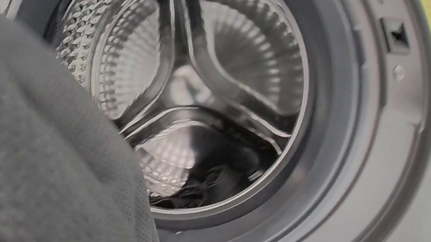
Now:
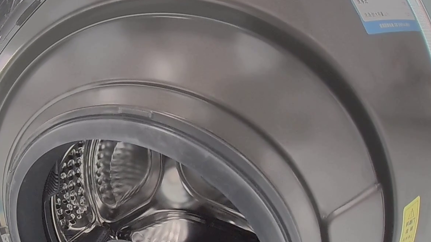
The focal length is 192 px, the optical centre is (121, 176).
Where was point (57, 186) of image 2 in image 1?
[57, 33]
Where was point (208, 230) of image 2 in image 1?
[220, 141]
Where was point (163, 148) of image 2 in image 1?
out of view
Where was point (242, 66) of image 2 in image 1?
out of view
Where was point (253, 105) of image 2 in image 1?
out of view
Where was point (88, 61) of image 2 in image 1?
out of view
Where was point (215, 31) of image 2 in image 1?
out of view
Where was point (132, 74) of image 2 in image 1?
out of view
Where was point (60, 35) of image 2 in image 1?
out of view
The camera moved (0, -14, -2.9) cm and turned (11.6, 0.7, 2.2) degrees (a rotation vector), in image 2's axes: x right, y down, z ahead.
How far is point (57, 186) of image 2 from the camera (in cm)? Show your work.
Same point in image 1: (57, 33)
Lens distortion: too large to triangulate
Depth: about 24.9 cm
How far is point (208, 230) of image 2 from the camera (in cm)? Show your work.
Same point in image 1: (220, 141)
Lens distortion: too large to triangulate
Depth: about 41.0 cm
